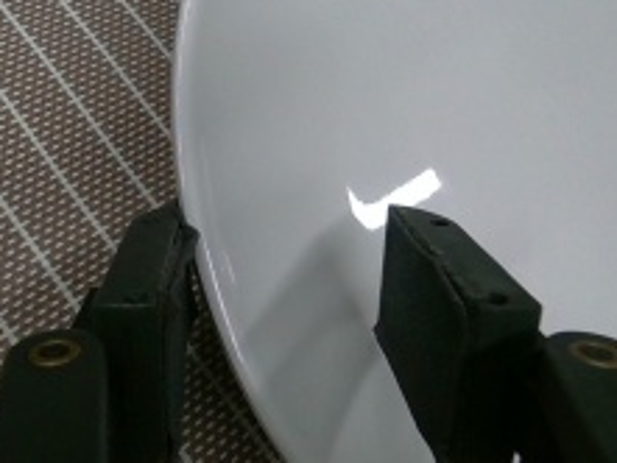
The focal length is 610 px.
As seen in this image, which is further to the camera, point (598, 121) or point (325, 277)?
point (598, 121)

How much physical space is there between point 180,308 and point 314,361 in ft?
0.08

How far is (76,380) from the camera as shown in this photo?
2.45 inches

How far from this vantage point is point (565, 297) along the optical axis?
5.24 inches

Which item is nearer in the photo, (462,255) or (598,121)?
(462,255)

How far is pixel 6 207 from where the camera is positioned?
0.12m

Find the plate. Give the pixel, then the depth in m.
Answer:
(512, 59), 0.155 m

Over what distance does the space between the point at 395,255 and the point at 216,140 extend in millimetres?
35

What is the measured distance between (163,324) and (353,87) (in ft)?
0.24

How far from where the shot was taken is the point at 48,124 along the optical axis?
12.6 centimetres

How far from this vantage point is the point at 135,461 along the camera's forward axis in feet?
0.24

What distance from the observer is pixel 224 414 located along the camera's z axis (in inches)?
4.55

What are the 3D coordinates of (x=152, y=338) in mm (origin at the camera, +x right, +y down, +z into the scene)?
(-19, 13, 71)

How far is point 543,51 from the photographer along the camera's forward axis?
0.528ft

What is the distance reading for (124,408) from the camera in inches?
2.85

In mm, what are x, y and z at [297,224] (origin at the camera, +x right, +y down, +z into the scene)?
(-2, -1, 104)

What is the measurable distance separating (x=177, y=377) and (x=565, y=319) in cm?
8.5

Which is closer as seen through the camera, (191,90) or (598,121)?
(191,90)
